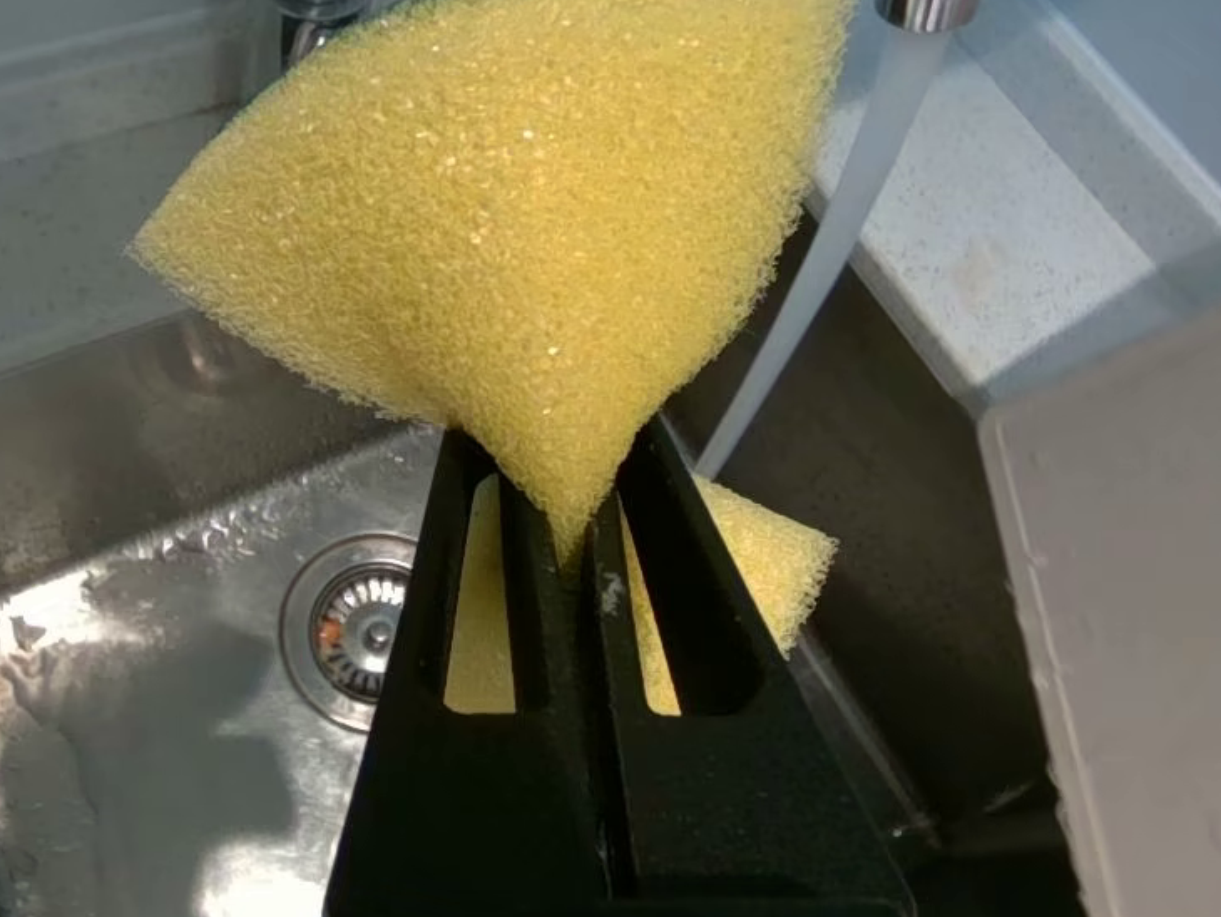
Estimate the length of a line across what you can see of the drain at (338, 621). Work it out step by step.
Real size ≈ 9.5 cm
Edge pixels: (317, 708), (360, 536)
Size in the image = sqrt((360 - 317)^2 + (708 - 536)^2) = 177 px
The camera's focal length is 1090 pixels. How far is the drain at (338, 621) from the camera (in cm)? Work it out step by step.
Distance = focal length * real size / size in the image = 1090 * 9.5 / 177 = 58.5 cm
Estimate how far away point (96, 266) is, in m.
0.431
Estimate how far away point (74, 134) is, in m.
0.446
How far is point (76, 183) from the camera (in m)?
0.444
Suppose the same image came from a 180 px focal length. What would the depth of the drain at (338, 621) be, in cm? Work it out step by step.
Distance = focal length * real size / size in the image = 180 * 9.5 / 177 = 9.7 cm
